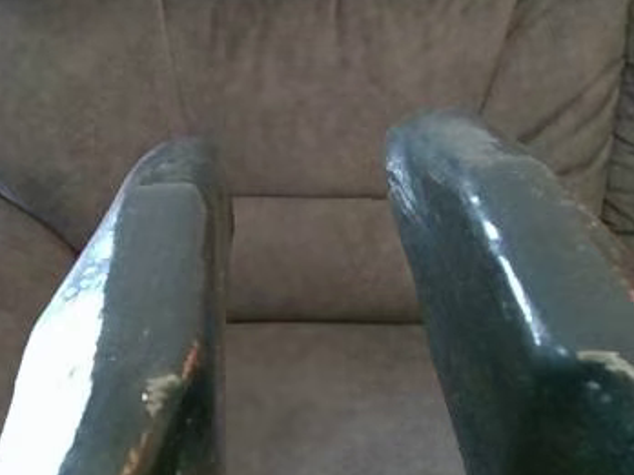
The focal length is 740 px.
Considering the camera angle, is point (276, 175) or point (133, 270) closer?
point (133, 270)

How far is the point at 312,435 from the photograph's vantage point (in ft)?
1.865

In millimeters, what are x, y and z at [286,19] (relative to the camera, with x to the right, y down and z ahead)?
(-26, -193, 633)

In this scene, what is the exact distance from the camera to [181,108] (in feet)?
2.077

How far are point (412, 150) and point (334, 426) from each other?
1.686ft

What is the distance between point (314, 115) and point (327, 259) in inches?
5.07

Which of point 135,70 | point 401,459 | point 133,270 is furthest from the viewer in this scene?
point 135,70

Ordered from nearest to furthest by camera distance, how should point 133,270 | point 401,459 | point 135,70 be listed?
point 133,270
point 401,459
point 135,70

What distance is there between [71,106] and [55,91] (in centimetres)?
2.0

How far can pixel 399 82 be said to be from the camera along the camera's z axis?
25.38 inches

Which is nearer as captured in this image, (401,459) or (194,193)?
(194,193)

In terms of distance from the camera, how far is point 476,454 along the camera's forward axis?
79 mm

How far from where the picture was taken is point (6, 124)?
0.630 metres

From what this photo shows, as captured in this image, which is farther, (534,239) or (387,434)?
(387,434)

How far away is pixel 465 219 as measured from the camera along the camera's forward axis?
2.82 inches

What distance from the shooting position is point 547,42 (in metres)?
0.656

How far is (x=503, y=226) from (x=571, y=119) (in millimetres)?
646

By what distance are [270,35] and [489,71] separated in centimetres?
19.3

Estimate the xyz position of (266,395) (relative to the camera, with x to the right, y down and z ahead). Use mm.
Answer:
(-41, 126, 605)

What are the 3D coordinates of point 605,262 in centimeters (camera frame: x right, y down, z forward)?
(2.4, 0.2, 6.5)

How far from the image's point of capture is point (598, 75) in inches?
26.26

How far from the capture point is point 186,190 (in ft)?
0.236

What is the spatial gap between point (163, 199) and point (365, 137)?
1.928 feet
